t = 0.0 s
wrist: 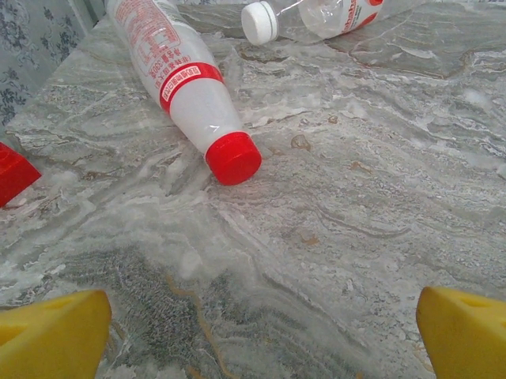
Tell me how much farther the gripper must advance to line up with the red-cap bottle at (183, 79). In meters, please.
Looks like 0.134 metres.
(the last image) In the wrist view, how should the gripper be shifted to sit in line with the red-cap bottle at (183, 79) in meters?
The move is 0.049 metres left and 0.051 metres up.
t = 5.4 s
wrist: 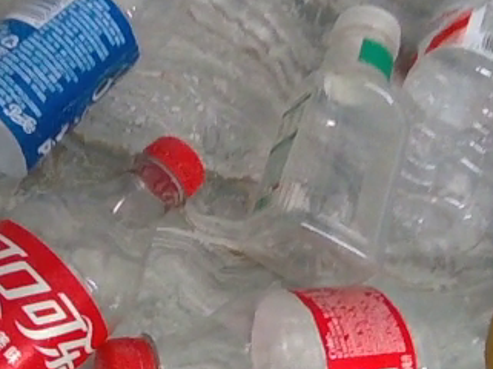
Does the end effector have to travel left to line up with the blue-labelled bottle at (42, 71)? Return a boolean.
true
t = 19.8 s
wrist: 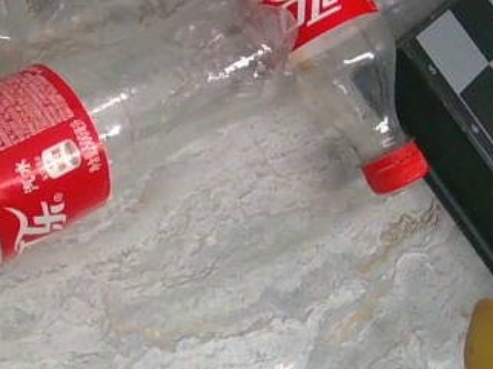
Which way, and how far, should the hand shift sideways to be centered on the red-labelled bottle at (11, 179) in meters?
Around 0.057 metres left.
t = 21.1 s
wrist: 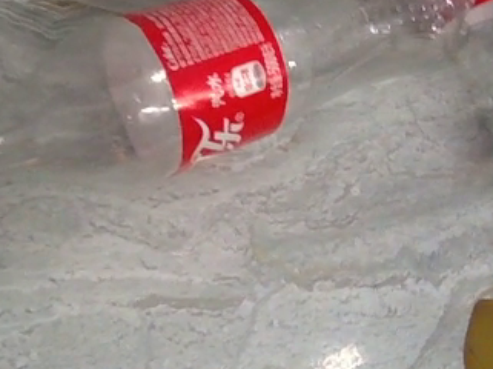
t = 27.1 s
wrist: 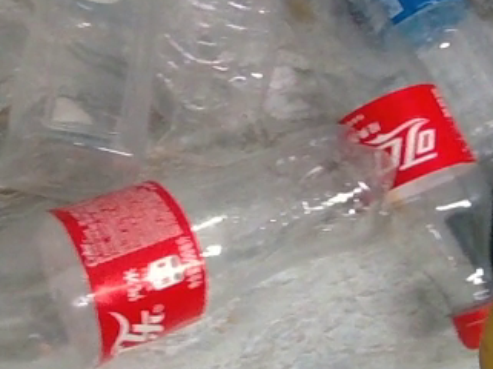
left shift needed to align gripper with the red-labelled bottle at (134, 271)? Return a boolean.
true
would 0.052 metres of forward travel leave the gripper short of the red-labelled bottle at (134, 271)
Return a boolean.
true
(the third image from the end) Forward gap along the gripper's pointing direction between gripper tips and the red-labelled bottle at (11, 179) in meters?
0.097 metres along the approach axis.
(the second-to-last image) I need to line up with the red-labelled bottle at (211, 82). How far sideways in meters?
That's 0.008 metres right.
